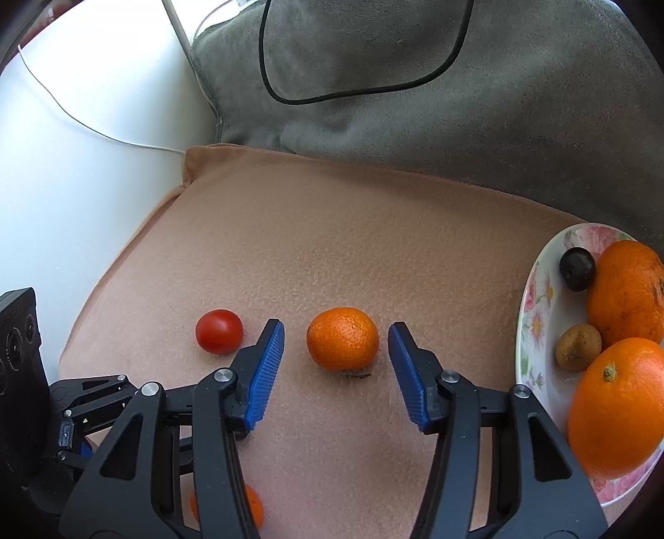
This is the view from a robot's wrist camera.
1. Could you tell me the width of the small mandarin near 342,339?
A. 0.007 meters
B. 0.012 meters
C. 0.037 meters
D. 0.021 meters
C. 0.037 meters
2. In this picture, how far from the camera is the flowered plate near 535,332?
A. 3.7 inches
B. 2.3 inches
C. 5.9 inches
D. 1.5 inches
A. 3.7 inches
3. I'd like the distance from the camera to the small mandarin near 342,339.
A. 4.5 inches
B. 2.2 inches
A. 4.5 inches
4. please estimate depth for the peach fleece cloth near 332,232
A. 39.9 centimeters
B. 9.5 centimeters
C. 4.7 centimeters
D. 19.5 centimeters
D. 19.5 centimeters
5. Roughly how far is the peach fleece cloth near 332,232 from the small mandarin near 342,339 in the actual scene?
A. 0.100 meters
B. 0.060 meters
A. 0.100 meters
